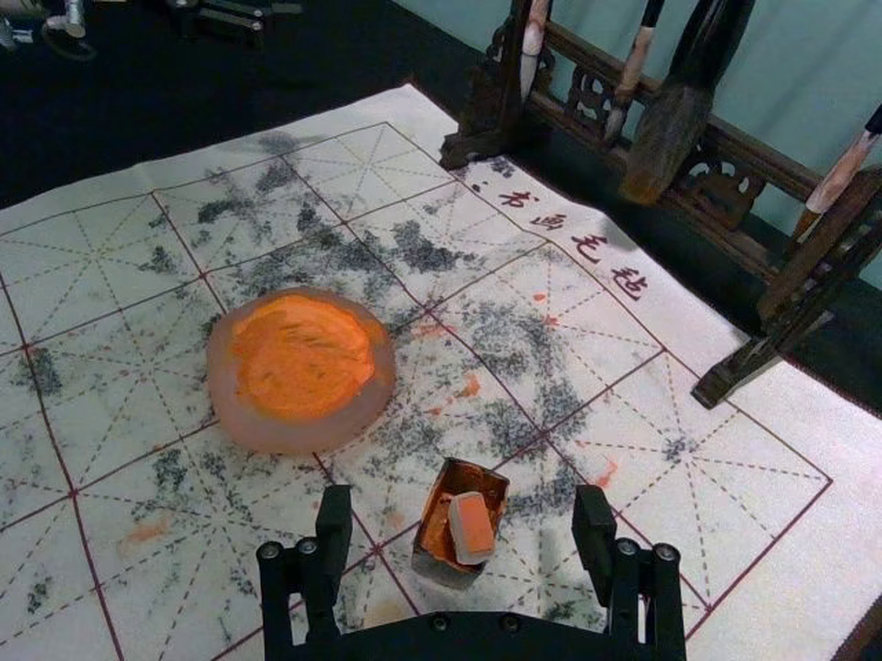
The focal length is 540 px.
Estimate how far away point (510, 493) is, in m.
0.251
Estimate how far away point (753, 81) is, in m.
0.364
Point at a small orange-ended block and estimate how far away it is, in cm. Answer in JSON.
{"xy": [470, 519], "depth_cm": 17.4}
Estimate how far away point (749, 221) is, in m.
0.393
